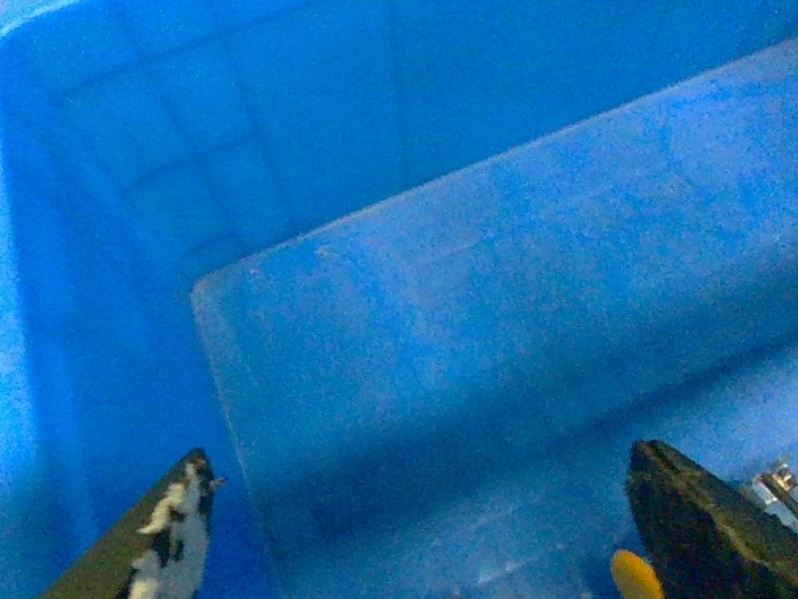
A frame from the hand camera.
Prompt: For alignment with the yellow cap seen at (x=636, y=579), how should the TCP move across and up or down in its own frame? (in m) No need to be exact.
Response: 0.09 meters right; 0.12 meters down

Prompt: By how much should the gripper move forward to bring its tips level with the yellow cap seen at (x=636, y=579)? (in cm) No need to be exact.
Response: 7 centimeters

